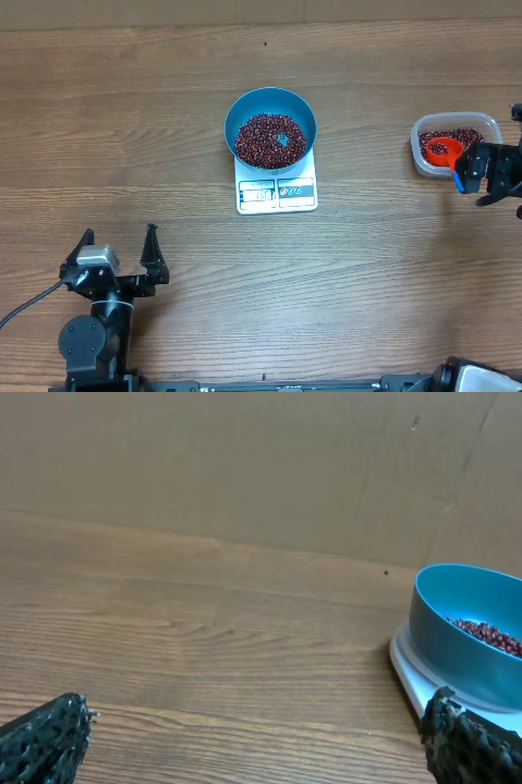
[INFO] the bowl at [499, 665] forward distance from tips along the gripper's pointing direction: 5.5 in
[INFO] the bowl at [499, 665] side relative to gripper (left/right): right
